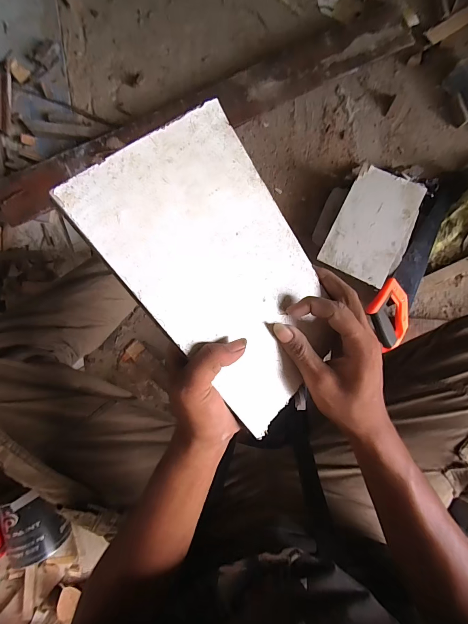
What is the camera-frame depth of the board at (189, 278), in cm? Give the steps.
Edges: (106, 158), (265, 435)
Physical size across the line of sight ≈ 26.8 cm
Size in pixels = √((265 − 106)² + (435 − 158)²) = 319 px
Focal length ≈ 310 px
Distance from the camera = focal length × physical size / size in pixels = 310 × 26.8 / 319 = 26.0 cm
